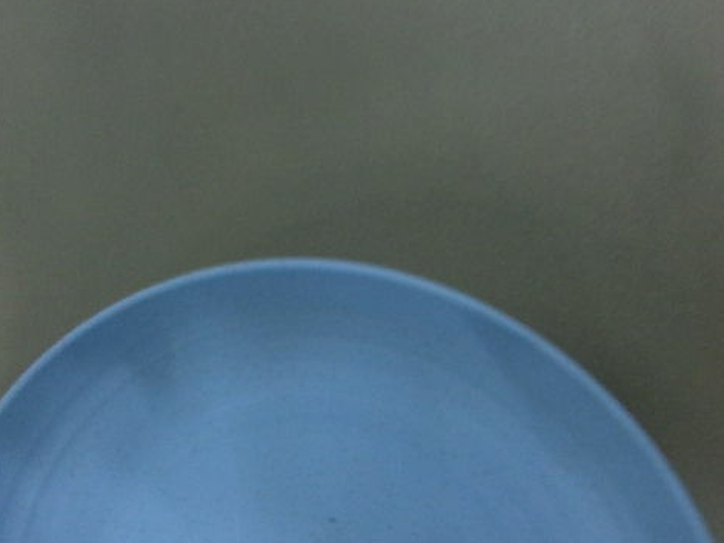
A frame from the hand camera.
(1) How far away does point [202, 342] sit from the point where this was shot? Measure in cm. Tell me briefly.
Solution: The distance from the camera to point [202, 342] is 21.3 centimeters.
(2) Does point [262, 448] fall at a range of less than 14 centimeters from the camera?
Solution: no
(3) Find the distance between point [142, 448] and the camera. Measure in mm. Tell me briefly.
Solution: The camera is separated from point [142, 448] by 223 millimeters.
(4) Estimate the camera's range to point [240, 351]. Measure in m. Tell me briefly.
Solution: The distance between the lens and point [240, 351] is 0.214 meters.
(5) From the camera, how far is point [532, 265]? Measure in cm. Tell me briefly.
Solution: The estimated depth of point [532, 265] from the camera is 20.9 centimeters.
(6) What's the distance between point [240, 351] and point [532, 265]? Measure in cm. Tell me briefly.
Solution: Straight-line distance, point [240, 351] to point [532, 265]: 9.1 centimeters.
